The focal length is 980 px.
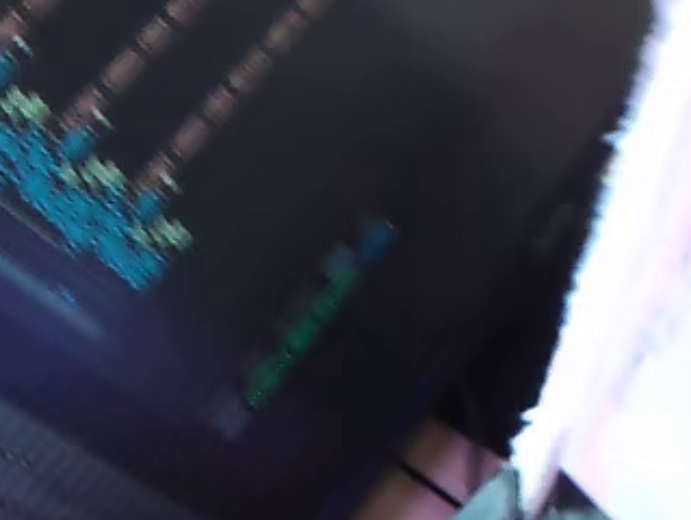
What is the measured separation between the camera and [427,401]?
42.7 cm

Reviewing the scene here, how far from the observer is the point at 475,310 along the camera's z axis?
0.429 m

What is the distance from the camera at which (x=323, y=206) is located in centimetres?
36.7

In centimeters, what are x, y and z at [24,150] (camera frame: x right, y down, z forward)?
(-9.7, -3.3, 32.2)

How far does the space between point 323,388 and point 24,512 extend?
0.112 meters

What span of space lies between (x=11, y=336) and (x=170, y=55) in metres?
0.103

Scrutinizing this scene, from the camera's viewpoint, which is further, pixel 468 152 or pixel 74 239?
pixel 468 152

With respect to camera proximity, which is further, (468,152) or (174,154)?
(468,152)

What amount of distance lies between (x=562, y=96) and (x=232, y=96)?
154mm

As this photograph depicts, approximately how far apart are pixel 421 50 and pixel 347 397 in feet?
0.461

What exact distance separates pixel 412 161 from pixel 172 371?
119 mm

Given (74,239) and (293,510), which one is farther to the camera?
(293,510)

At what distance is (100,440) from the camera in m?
0.351

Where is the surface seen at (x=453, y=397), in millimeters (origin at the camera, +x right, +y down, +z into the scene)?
(64, 82, 579)

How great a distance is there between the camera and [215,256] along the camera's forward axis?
35.2cm

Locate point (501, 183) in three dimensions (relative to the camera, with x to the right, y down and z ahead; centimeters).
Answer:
(6.6, -3.3, 41.5)

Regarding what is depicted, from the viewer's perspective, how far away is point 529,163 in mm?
422

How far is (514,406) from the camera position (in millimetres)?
551

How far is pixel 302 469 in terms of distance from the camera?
1.309 feet

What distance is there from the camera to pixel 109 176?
13.15 inches
